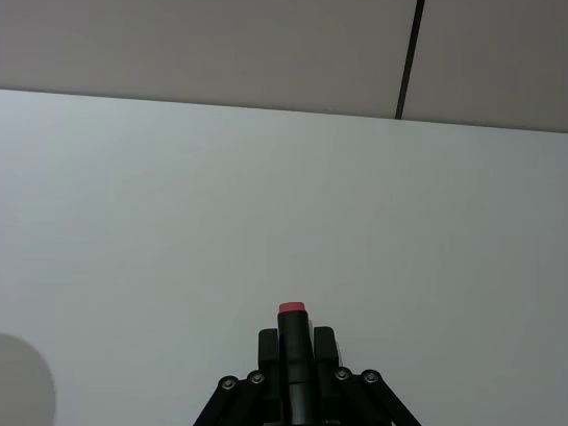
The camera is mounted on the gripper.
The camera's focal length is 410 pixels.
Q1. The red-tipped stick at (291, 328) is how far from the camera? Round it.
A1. 16 cm

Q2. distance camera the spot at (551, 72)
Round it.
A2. 26 cm

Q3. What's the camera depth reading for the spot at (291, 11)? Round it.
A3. 26 cm

